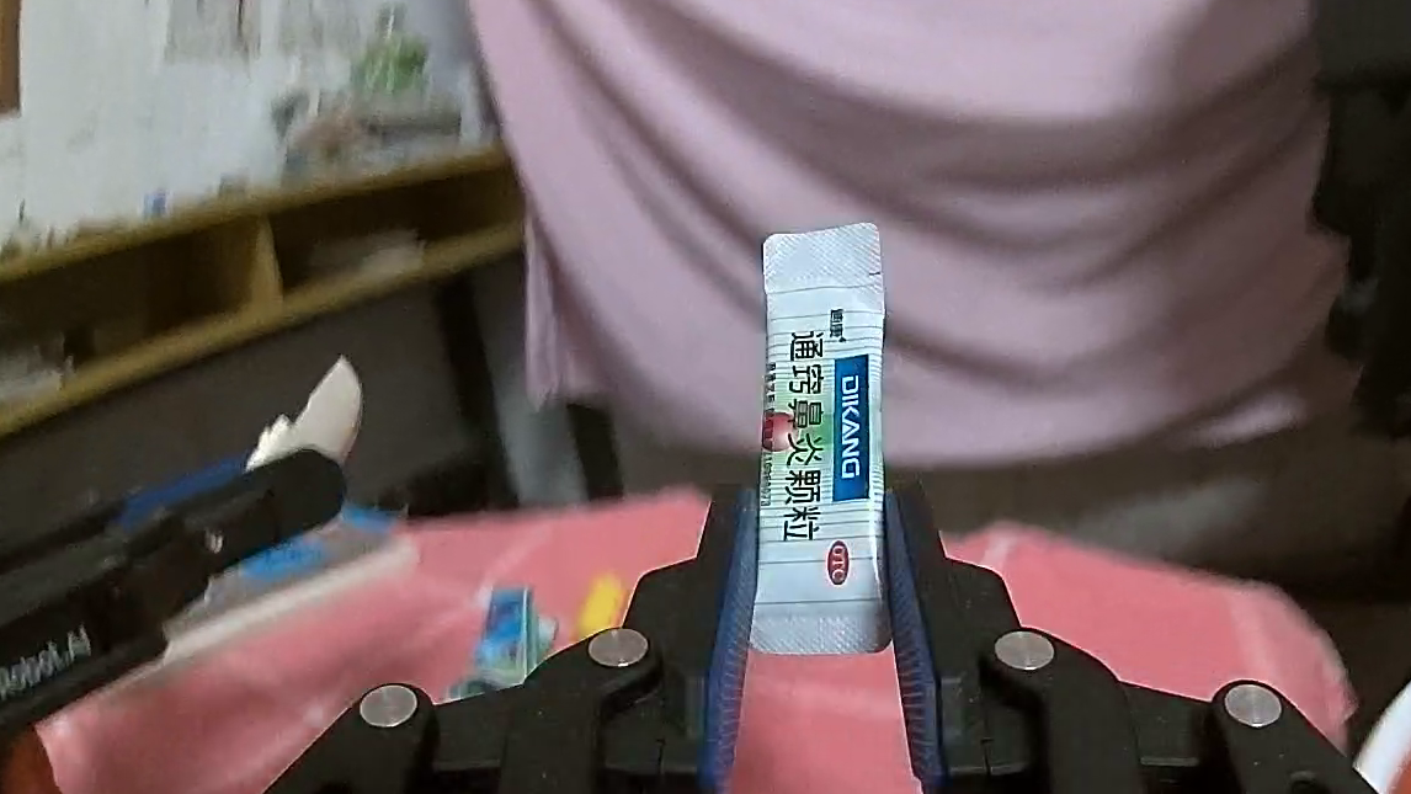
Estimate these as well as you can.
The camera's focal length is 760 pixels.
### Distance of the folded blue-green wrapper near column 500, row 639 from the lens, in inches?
9.6 inches

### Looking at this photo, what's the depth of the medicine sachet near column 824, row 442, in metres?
0.128 metres

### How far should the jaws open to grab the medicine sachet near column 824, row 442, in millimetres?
21 millimetres

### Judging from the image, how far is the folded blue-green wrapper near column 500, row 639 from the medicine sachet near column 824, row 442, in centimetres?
19.1 centimetres

